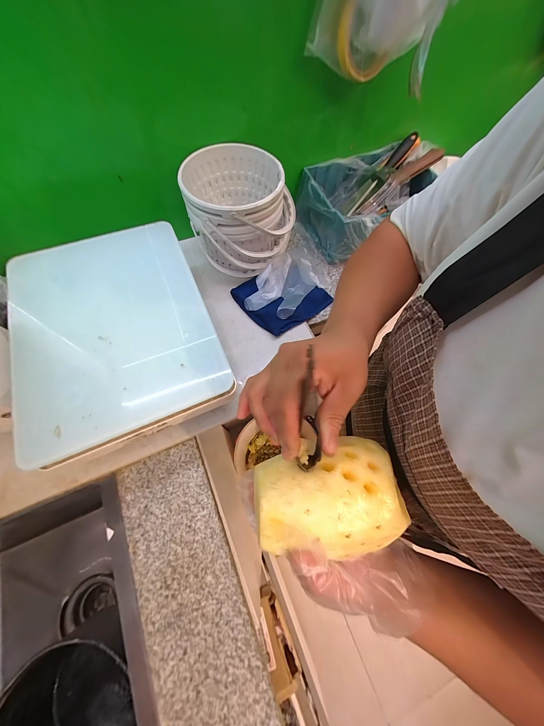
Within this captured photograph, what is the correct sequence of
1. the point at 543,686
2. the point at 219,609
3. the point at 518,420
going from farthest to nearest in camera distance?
the point at 219,609 → the point at 543,686 → the point at 518,420

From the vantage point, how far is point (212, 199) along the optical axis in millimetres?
523

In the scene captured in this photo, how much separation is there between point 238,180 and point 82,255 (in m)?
0.359

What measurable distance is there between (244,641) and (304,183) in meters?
0.864

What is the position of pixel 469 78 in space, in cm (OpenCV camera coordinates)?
(47.8, -68.8, 56.6)

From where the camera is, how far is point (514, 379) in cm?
15.3

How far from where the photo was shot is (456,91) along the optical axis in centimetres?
57.9

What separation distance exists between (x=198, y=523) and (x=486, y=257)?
46.0cm

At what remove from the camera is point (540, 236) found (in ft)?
0.472

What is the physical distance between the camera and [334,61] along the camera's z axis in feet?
1.426

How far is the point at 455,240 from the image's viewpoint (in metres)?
0.215

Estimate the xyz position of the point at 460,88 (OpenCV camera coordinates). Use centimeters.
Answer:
(46.3, -67.5, 57.5)

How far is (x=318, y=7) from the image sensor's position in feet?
1.206

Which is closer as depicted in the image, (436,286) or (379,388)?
(436,286)

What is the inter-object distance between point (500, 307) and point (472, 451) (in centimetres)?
10.4

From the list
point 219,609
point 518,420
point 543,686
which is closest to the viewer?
point 518,420

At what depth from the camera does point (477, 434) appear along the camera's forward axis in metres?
0.163

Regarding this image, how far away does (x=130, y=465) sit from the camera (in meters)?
0.386

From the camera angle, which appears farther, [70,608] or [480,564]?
[70,608]

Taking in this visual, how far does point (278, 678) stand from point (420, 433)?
51.3 cm

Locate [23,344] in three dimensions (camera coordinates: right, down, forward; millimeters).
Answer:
(-340, -24, 318)

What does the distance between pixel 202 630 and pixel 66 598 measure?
1.322ft

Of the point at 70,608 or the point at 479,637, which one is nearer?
the point at 479,637
